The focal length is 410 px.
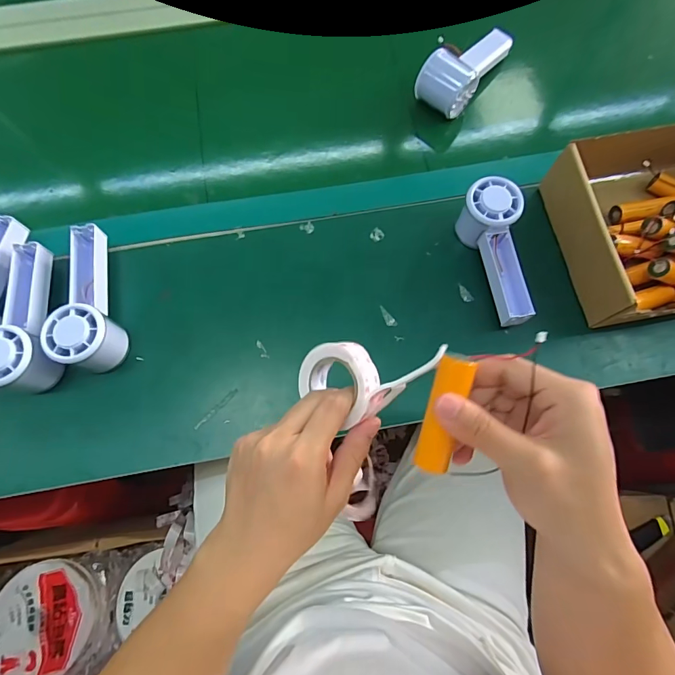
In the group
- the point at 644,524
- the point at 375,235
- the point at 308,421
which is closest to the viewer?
the point at 308,421

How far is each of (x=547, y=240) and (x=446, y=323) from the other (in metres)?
0.165

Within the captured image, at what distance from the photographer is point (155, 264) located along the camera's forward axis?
46.4 cm

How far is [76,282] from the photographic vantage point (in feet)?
1.384

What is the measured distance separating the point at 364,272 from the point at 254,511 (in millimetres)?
292

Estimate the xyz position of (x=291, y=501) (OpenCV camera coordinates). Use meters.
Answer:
(-0.028, 0.097, 0.241)

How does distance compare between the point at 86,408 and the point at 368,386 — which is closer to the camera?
the point at 368,386

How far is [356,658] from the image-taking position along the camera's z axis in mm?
317

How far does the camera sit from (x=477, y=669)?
35.7 centimetres

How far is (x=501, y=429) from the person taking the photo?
0.214m

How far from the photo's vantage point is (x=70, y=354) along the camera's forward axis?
37.7cm

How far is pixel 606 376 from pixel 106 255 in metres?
0.550

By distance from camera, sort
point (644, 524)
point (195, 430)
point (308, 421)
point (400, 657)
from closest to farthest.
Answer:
point (308, 421), point (400, 657), point (195, 430), point (644, 524)

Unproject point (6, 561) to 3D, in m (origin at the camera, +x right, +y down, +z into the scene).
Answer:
(-0.602, 0.408, 0.740)

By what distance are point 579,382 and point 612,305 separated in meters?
0.228

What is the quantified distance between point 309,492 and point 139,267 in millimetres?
353

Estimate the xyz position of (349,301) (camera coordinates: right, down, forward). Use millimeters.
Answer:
(13, -40, 453)

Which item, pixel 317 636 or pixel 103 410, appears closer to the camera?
pixel 317 636

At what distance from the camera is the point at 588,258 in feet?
1.370

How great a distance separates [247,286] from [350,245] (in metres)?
0.126

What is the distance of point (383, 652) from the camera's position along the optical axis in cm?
32.3

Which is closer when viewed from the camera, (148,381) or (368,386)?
(368,386)

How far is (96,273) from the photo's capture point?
428 millimetres
